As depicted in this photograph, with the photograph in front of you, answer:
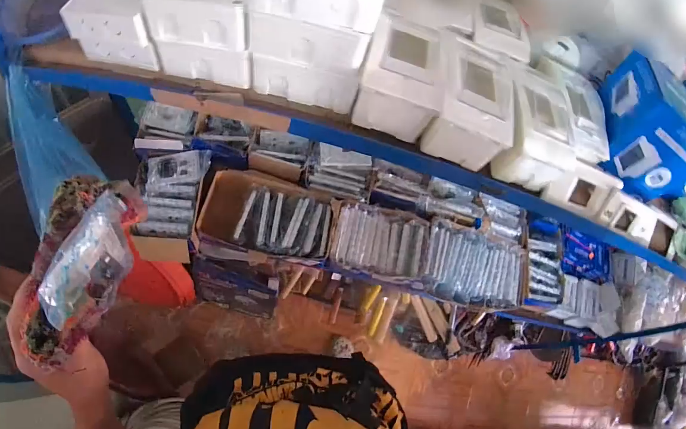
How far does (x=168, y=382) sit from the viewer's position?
1212mm

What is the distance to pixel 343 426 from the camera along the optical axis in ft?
1.14

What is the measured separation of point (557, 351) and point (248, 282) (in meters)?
1.40

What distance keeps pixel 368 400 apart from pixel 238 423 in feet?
0.67

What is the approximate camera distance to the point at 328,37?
0.27m

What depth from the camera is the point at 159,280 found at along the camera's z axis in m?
1.05

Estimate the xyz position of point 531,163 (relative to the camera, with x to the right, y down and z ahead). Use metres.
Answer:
(0.188, -0.049, 0.326)

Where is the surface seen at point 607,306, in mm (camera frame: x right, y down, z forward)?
(813, 267, 869)

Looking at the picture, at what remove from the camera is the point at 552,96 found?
1.128 ft

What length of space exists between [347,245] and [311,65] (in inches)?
21.24

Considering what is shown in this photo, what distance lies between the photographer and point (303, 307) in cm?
149.3

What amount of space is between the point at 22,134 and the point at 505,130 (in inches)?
23.63

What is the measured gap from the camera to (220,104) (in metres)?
0.33

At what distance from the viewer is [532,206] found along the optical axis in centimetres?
38.9

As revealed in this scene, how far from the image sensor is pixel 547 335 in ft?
4.59

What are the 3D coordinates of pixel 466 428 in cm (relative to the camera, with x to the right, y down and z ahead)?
(61.2, 97.6, 143.0)
